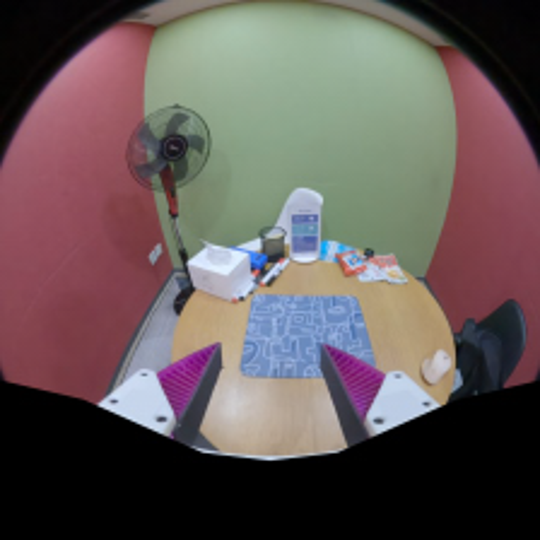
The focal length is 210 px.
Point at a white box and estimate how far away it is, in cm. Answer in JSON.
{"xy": [220, 268], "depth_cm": 54.9}
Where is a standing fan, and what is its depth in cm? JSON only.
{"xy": [169, 153], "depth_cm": 77.7}
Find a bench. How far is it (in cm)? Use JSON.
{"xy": [403, 324], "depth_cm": 48.5}
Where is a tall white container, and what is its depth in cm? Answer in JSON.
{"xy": [304, 225], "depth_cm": 66.6}
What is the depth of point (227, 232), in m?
1.588
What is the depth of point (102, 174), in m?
0.812
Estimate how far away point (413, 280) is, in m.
0.629
